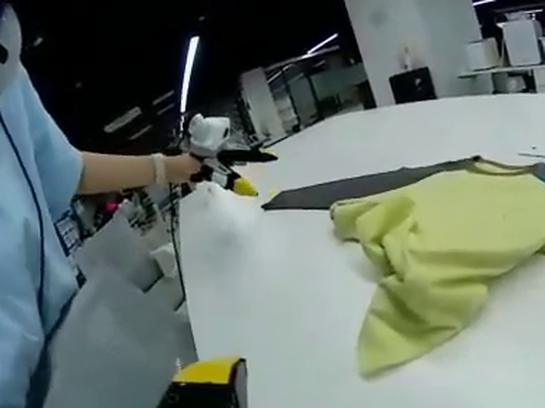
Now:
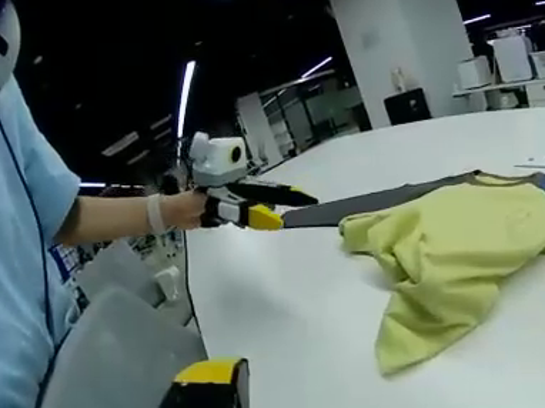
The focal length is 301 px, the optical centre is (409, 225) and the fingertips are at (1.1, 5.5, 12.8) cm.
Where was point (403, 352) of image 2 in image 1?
[384, 352]
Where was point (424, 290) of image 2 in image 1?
[409, 288]
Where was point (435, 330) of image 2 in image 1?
[419, 331]
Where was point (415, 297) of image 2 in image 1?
[400, 295]
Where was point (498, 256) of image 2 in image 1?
[491, 254]
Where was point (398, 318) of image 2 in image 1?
[381, 316]
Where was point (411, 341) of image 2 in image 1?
[393, 341]
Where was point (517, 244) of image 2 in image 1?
[512, 242]
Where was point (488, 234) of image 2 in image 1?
[482, 229]
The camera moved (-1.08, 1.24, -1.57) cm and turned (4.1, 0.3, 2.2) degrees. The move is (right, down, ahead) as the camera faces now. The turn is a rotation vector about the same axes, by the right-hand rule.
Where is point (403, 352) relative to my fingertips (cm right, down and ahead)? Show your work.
Same point in image 1: (384, 352)
Lens distortion: small
Without the rotation = (384, 352) rotated by (-4.1, -0.3, -2.2) degrees = (387, 379)
Parallax in y = 379 - 352 = 27 px
Pixels from centre = 379 - 225 = 154 px
Depth = (focal length * move down - pixels from centre * move ahead) / parallax = (301 * 1.24 - 154 * (-1.57)) / 27 = (373.24 - (-241.78)) / 27 = 615.02 / 27 = 22.8 cm
Right of the camera: about -0.5 cm
Down from the camera: about 10.3 cm
Offset = (right, down, depth) - fingertips = (-0.5, 10.3, 22.8) - (1.1, 5.5, 12.8) = (-1.6, 4.8, 10.0) cm
If I closed now, would that point be between the fingertips? no
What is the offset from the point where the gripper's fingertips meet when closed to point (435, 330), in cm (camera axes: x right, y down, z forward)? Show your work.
Same point in image 1: (419, 331)
Lens distortion: small
Without the rotation = (419, 331) rotated by (-4.1, -0.3, -2.2) degrees = (422, 355)
Parallax in y = 355 - 330 = 25 px
Pixels from centre = 355 - 225 = 130 px
Depth = (focal length * move down - pixels from centre * move ahead) / parallax = (301 * 1.24 - 130 * (-1.57)) / 25 = (373.24 - (-204.1)) / 25 = 577.34 / 25 = 23.1 cm
Right of the camera: about 2.1 cm
Down from the camera: about 8.4 cm
Offset = (right, down, depth) - fingertips = (2.1, 8.4, 23.1) - (1.1, 5.5, 12.8) = (1.0, 2.9, 10.3) cm
If I closed now, would that point be between the fingertips? no
